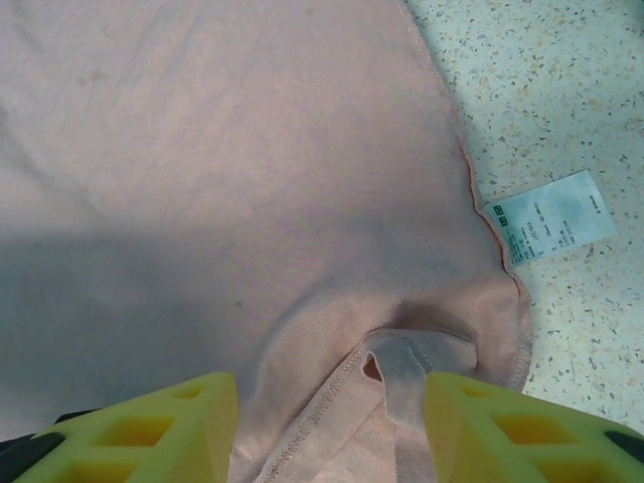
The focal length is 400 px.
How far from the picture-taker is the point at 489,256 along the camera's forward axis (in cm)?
20.1

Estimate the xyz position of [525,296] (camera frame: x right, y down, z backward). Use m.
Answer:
(0.099, 0.025, -0.191)

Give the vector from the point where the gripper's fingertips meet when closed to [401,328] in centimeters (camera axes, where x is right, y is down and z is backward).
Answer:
(4.0, 0.9, -11.4)

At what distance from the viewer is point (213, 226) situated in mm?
250

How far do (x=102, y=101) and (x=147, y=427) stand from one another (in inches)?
11.78

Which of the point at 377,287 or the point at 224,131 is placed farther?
the point at 224,131

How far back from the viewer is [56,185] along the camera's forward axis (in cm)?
29.5

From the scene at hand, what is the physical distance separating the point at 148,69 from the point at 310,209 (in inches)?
6.77

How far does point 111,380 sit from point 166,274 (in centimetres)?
7.8

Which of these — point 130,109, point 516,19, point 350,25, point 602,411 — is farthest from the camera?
point 130,109

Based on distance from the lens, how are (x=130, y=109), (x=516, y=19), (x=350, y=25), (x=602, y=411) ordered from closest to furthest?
(x=602, y=411), (x=516, y=19), (x=350, y=25), (x=130, y=109)

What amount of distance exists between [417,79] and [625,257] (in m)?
0.142

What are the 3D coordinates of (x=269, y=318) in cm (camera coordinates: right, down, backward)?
(-3.2, 4.2, -22.9)

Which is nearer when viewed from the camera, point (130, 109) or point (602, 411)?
point (602, 411)

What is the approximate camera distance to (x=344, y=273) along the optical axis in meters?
0.221

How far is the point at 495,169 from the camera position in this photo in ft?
0.683

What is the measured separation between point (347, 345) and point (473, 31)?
0.192 m

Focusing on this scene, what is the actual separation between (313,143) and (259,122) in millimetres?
42

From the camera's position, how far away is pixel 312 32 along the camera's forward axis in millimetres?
254

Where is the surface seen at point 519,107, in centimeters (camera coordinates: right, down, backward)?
(10.5, -7.4, -21.0)

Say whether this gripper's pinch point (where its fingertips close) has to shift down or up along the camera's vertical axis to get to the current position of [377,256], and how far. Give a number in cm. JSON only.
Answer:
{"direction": "up", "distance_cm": 2.9}

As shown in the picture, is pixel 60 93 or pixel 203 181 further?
pixel 60 93

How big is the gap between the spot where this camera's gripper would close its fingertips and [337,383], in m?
0.125

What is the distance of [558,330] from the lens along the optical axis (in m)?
0.188

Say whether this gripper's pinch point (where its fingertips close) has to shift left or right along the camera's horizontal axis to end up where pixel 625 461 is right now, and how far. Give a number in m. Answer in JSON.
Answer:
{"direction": "right", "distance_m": 0.041}

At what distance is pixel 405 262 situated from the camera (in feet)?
0.699

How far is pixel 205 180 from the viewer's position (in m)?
0.258
